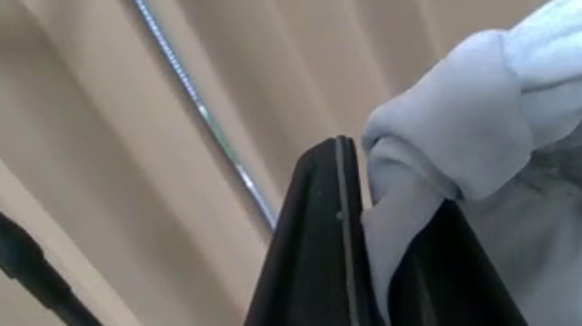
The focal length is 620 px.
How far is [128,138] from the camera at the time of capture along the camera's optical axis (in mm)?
678

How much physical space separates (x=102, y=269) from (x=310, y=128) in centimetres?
30.9

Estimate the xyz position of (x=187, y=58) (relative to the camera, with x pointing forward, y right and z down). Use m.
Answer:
(0.647, -0.104, -0.107)

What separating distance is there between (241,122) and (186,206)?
122 mm

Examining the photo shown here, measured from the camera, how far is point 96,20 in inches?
23.71

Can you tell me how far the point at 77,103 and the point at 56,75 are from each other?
0.117 feet

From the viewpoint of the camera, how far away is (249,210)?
0.749 m

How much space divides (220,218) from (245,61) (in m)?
0.197

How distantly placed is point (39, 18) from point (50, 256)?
0.286m

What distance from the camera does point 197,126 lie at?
2.235ft

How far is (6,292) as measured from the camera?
770 millimetres

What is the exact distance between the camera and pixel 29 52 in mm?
617

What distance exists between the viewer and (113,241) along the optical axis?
76.0 centimetres

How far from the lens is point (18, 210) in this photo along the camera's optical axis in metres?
0.701

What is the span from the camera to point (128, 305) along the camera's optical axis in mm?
805

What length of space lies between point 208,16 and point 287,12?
3.09 inches

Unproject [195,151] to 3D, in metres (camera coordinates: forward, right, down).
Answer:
(0.697, -0.104, -0.012)

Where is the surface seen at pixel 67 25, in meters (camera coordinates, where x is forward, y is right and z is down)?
(0.601, -0.209, -0.129)
